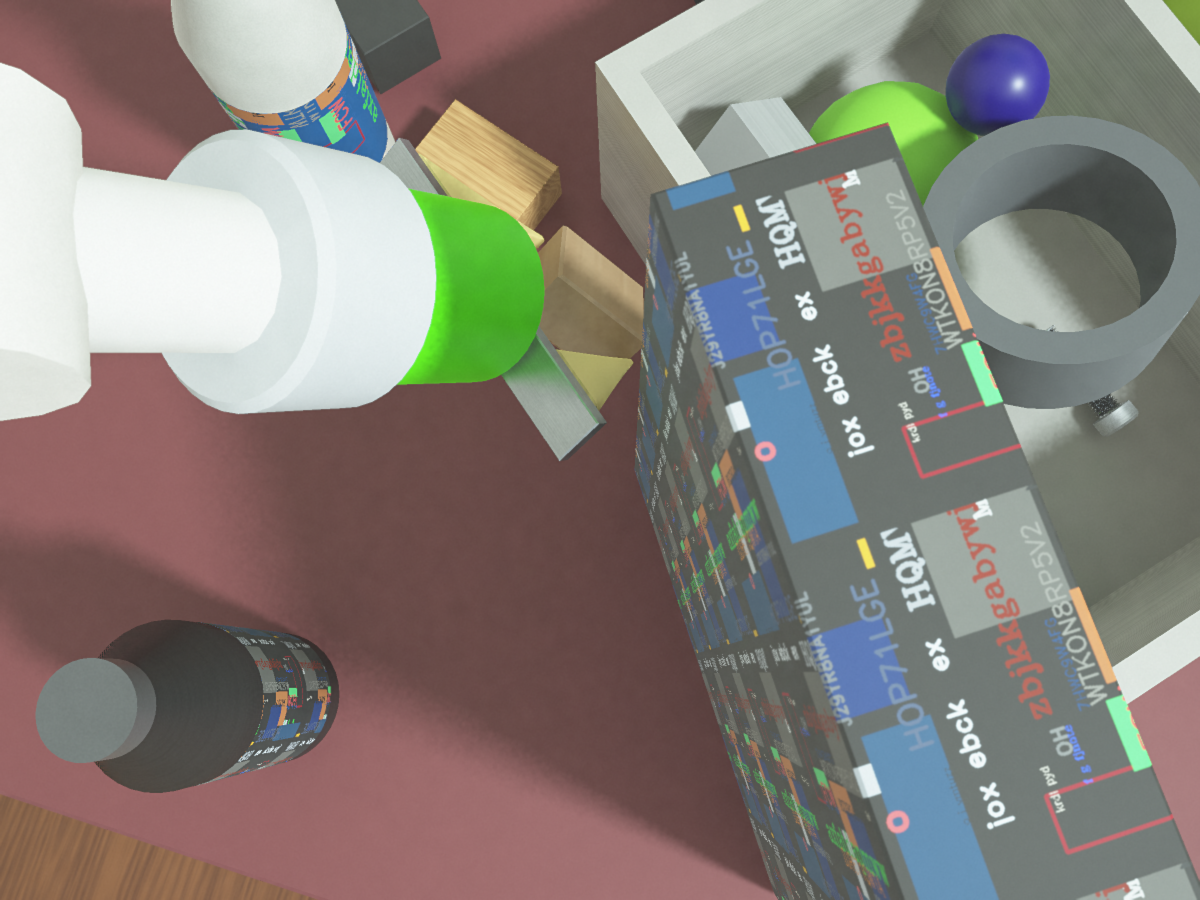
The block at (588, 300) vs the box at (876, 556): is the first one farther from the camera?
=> yes
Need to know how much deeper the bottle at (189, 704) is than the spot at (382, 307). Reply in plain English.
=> By about 7.0 cm.
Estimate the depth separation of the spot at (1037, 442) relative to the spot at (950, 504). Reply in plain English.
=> Something like 29.9 cm.
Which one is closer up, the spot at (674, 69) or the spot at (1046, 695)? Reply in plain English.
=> It looks like the spot at (1046, 695) is nearer.
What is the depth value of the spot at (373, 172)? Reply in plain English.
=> 28.2 cm, roughly.
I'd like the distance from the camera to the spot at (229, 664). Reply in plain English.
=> I'd estimate 36.2 cm.
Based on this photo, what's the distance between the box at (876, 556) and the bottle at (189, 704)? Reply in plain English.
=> That's roughly 24.1 cm.
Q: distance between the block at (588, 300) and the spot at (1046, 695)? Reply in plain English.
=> That's roughly 24.0 cm.
